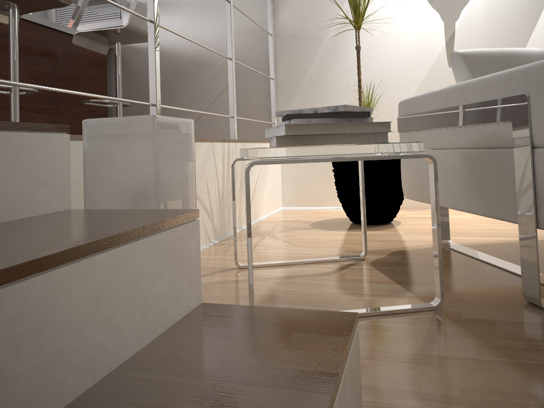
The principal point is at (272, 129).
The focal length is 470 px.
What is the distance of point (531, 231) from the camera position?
109cm

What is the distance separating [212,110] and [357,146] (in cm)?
226

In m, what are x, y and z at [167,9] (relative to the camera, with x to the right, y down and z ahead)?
(-0.76, -0.87, 3.38)

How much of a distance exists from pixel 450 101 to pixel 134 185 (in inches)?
38.5

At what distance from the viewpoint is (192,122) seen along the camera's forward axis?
1.16 metres

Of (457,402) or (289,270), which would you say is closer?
(457,402)

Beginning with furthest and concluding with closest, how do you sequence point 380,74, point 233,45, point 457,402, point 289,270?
point 380,74 → point 233,45 → point 289,270 → point 457,402

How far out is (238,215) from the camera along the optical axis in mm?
2305

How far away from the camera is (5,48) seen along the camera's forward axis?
8.42ft

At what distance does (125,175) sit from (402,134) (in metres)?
1.14

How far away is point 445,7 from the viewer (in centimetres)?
283

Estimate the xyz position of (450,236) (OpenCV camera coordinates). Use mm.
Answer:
(753, 451, 1958)

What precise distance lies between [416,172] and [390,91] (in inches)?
51.3

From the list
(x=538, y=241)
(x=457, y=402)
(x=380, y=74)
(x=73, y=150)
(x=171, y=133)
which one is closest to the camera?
(x=457, y=402)

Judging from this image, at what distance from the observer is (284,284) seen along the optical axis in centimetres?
136

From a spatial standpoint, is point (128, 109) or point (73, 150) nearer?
point (73, 150)

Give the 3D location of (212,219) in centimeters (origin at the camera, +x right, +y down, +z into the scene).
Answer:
(-26, 39, 201)

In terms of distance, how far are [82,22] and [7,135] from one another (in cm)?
338

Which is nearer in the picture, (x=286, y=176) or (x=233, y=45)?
(x=233, y=45)

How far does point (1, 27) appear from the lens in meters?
2.54

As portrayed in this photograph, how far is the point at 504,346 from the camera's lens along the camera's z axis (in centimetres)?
89

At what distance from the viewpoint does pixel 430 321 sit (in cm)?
103

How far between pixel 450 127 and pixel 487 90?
0.22 m
